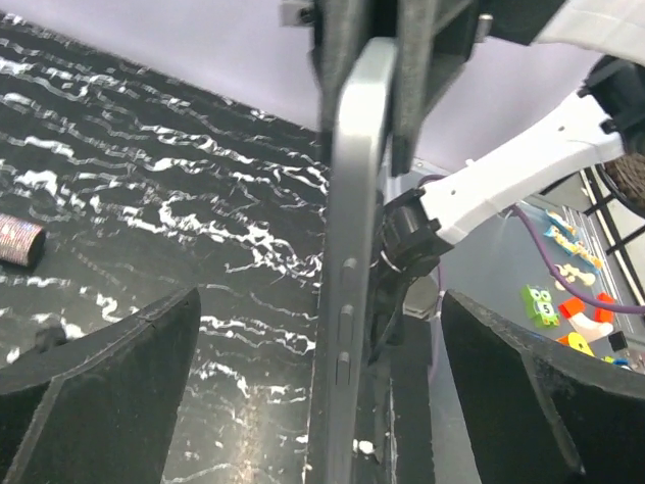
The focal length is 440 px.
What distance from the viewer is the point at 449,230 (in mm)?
486

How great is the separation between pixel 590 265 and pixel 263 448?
2.350 ft

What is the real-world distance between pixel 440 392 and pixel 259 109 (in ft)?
1.65

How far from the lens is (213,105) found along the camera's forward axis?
67.9 centimetres

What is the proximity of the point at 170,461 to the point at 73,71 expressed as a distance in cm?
51.9

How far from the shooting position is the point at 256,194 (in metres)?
0.62

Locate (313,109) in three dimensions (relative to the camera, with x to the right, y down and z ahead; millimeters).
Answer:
(-14, -218, 734)

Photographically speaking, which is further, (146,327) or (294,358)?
(294,358)

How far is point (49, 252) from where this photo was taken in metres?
0.46

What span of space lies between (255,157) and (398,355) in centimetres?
34.5

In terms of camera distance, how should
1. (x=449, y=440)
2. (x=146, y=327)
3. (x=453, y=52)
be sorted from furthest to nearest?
(x=449, y=440)
(x=453, y=52)
(x=146, y=327)

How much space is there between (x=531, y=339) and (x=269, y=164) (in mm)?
592

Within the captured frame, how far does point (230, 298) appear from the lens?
1.686 ft

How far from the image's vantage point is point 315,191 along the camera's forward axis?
668 mm

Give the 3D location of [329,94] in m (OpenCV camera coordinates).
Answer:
(0.002, -0.037, 0.111)

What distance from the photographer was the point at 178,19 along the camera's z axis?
0.64 m

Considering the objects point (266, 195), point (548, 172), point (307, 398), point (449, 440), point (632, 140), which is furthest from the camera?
point (266, 195)

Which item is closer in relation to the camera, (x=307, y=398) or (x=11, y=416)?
(x=11, y=416)

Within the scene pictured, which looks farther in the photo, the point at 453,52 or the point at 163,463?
the point at 453,52

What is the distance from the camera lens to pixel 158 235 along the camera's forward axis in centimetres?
52.2

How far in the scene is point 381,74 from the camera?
0.10 meters

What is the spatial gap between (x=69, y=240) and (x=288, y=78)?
15.81 inches

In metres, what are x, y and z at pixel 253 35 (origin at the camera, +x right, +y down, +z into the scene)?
(-0.100, -0.302, 0.648)
